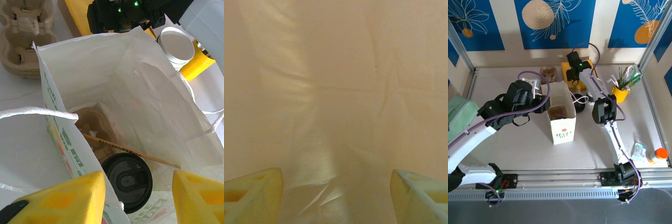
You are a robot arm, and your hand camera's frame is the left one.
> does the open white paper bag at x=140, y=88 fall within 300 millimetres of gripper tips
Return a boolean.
true
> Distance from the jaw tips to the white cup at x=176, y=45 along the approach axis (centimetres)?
34.1 centimetres
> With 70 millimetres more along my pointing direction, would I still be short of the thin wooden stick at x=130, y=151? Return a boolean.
true
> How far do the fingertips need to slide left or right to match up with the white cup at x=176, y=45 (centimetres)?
right: 8.2 centimetres
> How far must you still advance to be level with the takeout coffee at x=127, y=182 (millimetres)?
132 millimetres
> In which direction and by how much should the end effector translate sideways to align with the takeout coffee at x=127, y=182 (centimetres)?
left: 1.4 centimetres
